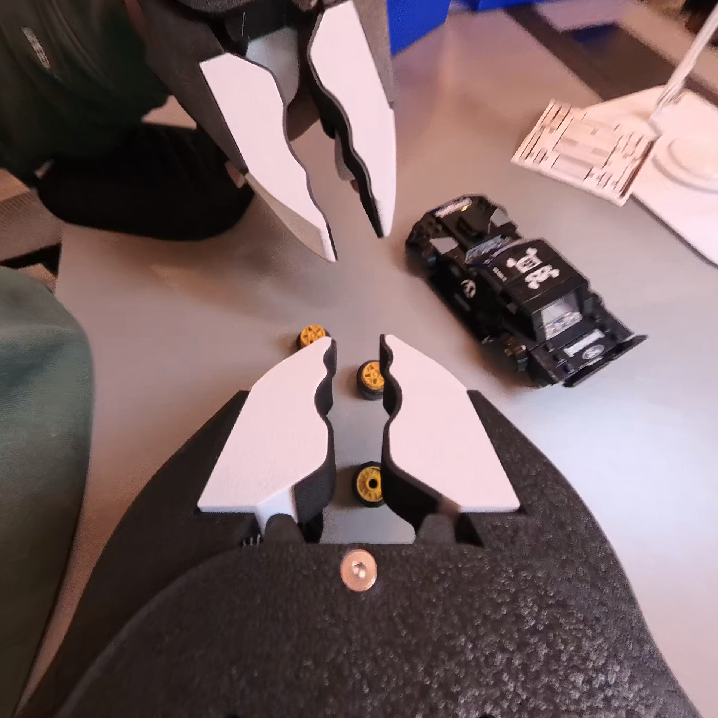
Please report the distance between the lens and the grey worktop seen at <194, 310>. approx. 8.9 inches
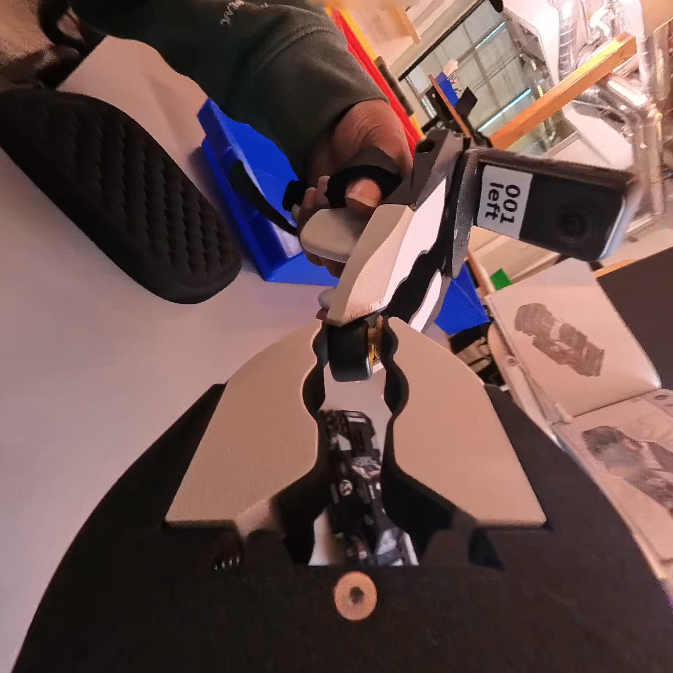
Please report the distance between the lens and the open instruction booklet seen at <573, 359>. approx. 16.4 inches
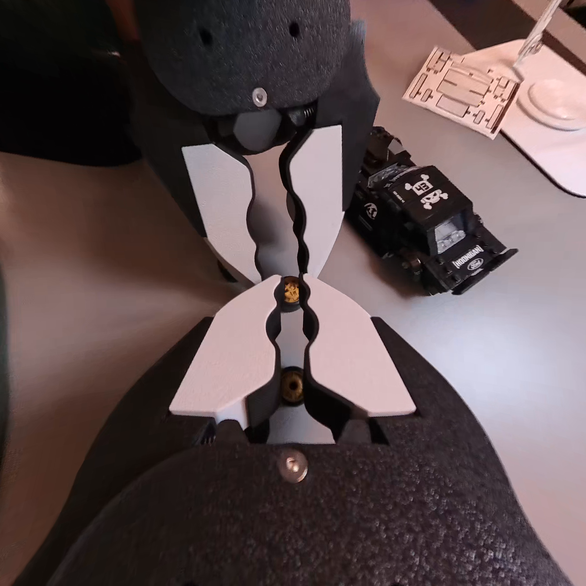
Please report the distance between the lens and the sticker sheet seen at <460, 92>. approx. 10.6 inches
